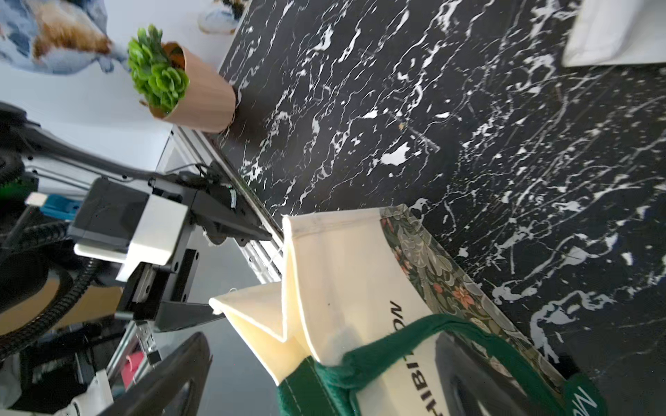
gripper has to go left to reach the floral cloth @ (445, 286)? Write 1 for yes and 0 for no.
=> 0
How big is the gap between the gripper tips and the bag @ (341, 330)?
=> 4.0 cm.
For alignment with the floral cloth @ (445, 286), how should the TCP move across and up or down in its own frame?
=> Right by 13.0 cm and down by 9.3 cm.
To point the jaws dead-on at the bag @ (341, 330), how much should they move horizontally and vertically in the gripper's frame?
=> Right by 0.9 cm and down by 2.8 cm.
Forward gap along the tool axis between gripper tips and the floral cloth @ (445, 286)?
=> 13.0 cm.
